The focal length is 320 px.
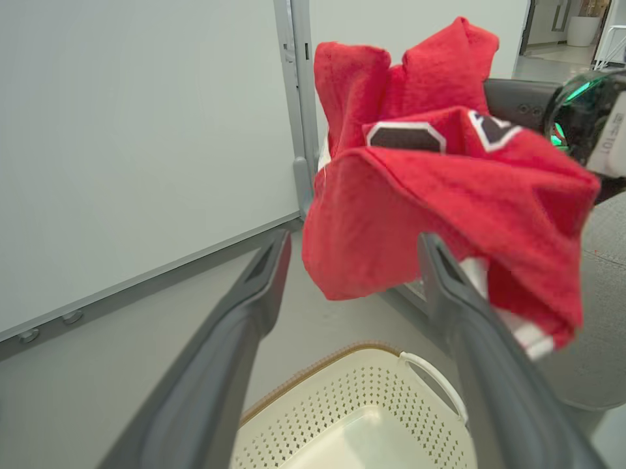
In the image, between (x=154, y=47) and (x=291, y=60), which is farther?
(x=291, y=60)

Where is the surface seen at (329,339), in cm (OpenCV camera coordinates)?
(3.6, 21.3, 65.9)

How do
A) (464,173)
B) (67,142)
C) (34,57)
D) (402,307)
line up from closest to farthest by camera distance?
1. (464,173)
2. (34,57)
3. (67,142)
4. (402,307)

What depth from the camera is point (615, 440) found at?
17.63 inches

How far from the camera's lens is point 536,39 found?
3.824 m

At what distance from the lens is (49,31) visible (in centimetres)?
49.5

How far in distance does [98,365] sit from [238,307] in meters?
0.751

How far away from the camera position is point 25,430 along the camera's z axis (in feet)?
1.878

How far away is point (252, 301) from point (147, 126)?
2.168 ft

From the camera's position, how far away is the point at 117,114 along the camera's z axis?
594 millimetres

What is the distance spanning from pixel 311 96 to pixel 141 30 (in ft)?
1.210

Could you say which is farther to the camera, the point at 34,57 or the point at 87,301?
the point at 87,301

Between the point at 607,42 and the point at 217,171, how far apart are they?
4062 millimetres

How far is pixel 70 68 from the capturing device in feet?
1.736

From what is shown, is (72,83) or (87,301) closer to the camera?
(72,83)

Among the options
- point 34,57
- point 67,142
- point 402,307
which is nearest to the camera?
point 34,57

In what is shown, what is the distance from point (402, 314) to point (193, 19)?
71.0 cm

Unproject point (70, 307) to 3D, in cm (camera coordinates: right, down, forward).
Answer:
(-50.2, 15.1, 70.7)

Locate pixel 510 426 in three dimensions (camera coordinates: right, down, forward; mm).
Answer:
(35, 35, 54)

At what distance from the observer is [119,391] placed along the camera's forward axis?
2.026 ft

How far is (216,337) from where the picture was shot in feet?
0.233

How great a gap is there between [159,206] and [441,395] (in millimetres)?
675

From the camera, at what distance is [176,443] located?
54mm
